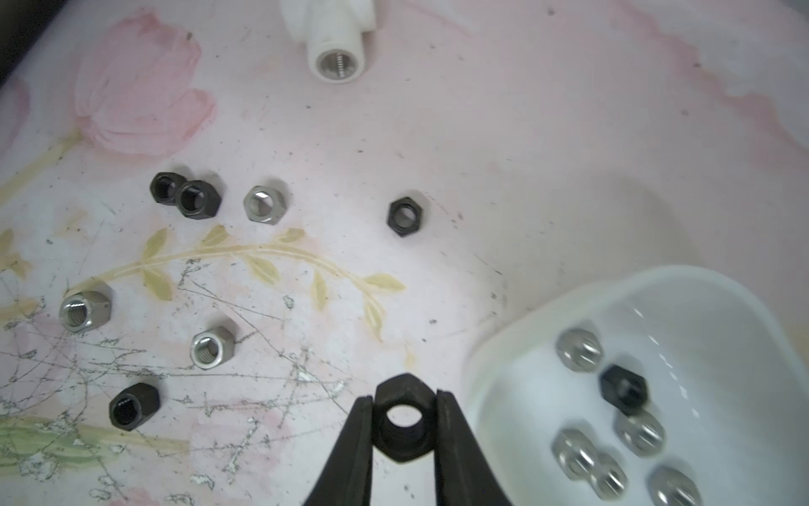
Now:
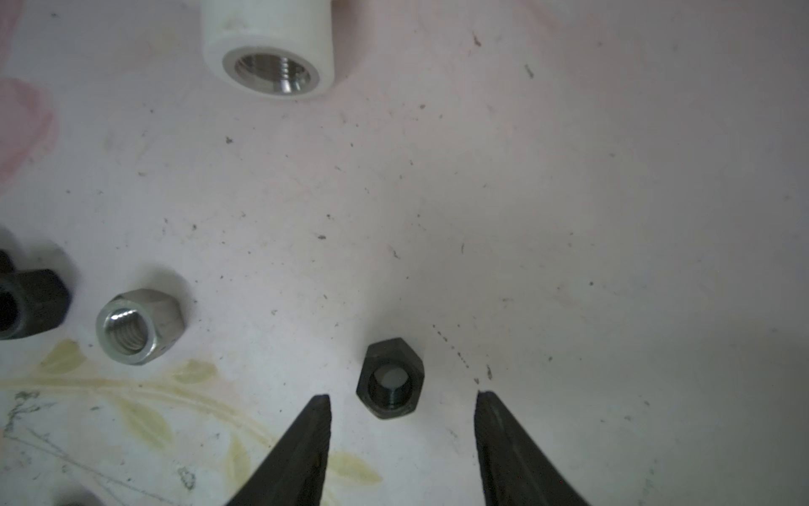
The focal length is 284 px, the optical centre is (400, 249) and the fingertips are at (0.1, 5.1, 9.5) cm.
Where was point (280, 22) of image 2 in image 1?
[346, 37]
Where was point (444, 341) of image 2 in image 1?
[432, 200]
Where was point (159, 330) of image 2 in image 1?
[274, 208]
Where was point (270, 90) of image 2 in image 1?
[334, 76]
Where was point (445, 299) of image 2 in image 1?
[430, 176]
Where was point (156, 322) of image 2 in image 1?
[273, 202]
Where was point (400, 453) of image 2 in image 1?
[414, 270]
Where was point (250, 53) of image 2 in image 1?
[331, 53]
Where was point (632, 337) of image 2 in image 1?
[536, 186]
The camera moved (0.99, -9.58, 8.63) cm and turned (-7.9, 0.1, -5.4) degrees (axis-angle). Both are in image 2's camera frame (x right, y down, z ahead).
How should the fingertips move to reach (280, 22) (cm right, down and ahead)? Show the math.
Match in image 1: (346, 37)
Lens distortion: small
Corrected for the turn = (346, 37) rotated by (7.9, -0.1, 5.4) degrees = (363, -36)
Shift in x = 363 − 280 = 83 px
Pixels from centre = 363 − 400 = -37 px
Depth = (focal length × move right − pixels from centre × move ahead) ÷ shift = (284 × 0.99 − (-37) × 8.63) ÷ 83 = (281.16 − (-319.31)) ÷ 83 = 600.47 ÷ 83 = 7.2 cm
Right of the camera ≈ -3.0 cm
Down from the camera ≈ -5.4 cm
From the fingertips = (right, down, depth) − fingertips = (-3.0, -5.4, 7.2) − (0.1, 5.1, 9.5) = (-3.1, -10.5, -2.3) cm
Is that point where the fingertips would close? no
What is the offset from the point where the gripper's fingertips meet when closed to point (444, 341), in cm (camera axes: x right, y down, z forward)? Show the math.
Match in image 1: (432, 200)
Lens distortion: small
Corrected for the turn = (432, 200) rotated by (7.9, -0.1, 5.4) degrees = (439, 162)
Shift in y = 162 − 341 = -179 px
Pixels from centre = 162 − 249 = -87 px
Depth = (focal length × move down − pixels from centre × move ahead) ÷ shift = (284 × (-9.58) − (-87) × 8.63) ÷ (-179) = (-2720.72 − (-750.81)) ÷ (-179) = -1969.91 ÷ (-179) = 11.0 cm
Right of the camera ≈ 1.7 cm
Down from the camera ≈ 3.3 cm
From the fingertips = (right, down, depth) − fingertips = (1.7, 3.3, 11.0) − (0.1, 5.1, 9.5) = (1.6, -1.8, 1.5) cm
Is that point where the fingertips would close? no
